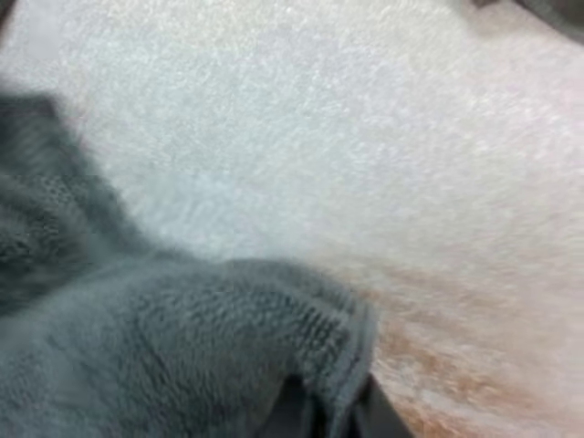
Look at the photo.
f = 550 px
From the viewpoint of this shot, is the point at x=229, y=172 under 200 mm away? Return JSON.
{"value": false}

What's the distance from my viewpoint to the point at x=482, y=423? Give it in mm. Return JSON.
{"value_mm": 360}

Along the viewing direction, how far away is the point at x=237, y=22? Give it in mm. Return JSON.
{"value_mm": 430}

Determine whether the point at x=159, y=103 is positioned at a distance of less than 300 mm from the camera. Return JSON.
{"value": false}

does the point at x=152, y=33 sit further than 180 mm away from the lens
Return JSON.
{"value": true}

